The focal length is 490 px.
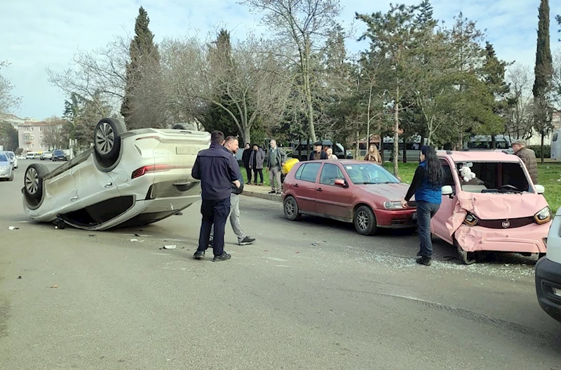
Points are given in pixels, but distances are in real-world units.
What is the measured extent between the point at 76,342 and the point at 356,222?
6393mm

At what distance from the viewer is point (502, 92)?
41.2 metres

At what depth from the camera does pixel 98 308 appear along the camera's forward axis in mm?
5027

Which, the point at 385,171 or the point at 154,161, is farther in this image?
the point at 385,171

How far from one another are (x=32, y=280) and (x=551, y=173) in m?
22.9

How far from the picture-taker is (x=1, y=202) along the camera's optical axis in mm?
14859

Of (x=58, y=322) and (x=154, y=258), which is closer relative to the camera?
(x=58, y=322)

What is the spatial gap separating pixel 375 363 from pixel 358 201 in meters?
5.92

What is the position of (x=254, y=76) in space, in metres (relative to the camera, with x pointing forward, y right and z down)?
(28.27, -1.46, -6.17)

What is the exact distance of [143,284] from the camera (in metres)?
5.92

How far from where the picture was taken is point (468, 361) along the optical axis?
3820mm

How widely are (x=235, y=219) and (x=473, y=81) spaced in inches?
866

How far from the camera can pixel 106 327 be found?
448 cm

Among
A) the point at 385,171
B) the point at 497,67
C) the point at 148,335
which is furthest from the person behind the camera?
the point at 497,67

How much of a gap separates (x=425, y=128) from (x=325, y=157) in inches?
1009

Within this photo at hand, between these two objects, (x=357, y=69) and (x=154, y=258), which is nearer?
(x=154, y=258)

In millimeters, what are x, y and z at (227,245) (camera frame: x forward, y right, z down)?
(8359, -895, 1020)

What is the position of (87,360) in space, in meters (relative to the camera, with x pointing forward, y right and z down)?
(3.78, -1.48, 1.34)

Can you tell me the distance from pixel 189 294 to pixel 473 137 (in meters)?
46.5

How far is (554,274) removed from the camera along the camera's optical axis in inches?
150

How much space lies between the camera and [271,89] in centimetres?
2573

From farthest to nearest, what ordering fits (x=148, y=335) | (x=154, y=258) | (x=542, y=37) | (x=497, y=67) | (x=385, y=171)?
(x=542, y=37) → (x=497, y=67) → (x=385, y=171) → (x=154, y=258) → (x=148, y=335)

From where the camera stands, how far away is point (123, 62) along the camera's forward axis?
121 feet
